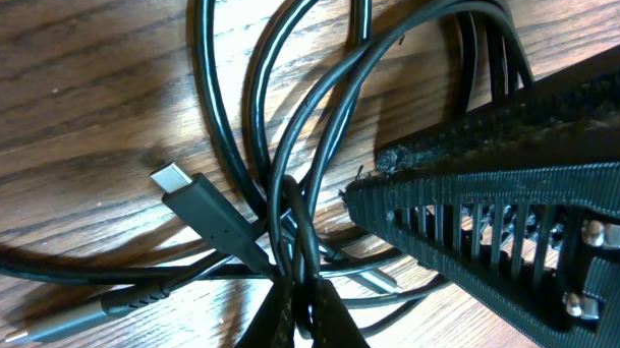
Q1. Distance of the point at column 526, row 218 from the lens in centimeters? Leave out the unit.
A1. 7.6

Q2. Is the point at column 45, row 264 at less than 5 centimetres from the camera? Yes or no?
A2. no

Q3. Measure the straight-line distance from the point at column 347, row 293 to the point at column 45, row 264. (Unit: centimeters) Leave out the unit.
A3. 11.7

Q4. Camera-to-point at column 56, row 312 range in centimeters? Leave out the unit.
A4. 9.4

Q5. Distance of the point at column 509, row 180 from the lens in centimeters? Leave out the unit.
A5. 7.0

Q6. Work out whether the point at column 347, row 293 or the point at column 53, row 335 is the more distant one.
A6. point at column 347, row 293

